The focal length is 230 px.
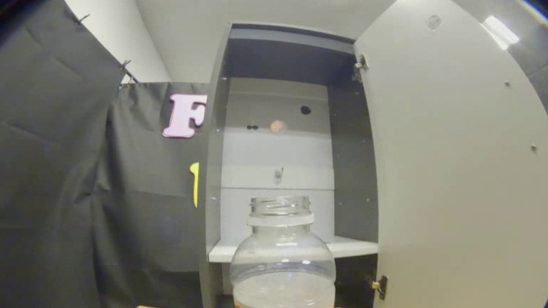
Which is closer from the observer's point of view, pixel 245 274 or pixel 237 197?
pixel 245 274

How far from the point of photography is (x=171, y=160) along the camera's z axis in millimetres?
1042

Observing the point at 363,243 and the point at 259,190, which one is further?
the point at 259,190

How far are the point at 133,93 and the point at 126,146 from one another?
1.394ft

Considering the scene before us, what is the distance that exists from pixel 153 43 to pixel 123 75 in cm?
147.8

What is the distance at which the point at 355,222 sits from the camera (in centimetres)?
55.2

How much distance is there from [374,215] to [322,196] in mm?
260

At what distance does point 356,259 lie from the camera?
1.646 ft

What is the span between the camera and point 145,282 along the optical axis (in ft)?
2.51

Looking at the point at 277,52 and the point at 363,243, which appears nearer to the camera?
the point at 363,243

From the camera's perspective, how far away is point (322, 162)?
761 mm

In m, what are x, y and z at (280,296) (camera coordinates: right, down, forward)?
(0.003, 0.075, 0.089)

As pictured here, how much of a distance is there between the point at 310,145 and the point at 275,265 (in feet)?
2.28

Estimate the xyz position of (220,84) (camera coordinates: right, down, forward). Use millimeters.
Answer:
(-134, -206, 555)

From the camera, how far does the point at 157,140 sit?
107.6 centimetres

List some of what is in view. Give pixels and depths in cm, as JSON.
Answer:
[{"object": "cherry-label bottle", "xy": [284, 291], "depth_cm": 9.0}]

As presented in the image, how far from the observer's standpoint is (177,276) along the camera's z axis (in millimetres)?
818

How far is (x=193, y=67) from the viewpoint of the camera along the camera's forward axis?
2878 mm
